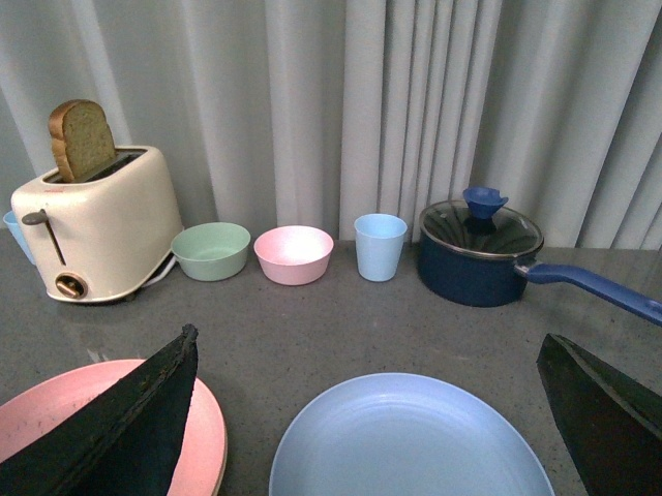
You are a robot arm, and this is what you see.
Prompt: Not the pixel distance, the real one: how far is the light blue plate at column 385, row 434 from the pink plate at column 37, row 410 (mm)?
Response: 321 millimetres

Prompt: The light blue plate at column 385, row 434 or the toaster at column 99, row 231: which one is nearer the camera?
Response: the light blue plate

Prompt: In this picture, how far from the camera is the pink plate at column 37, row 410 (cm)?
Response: 37.5 centimetres

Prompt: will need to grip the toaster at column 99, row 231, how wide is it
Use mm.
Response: 207 millimetres

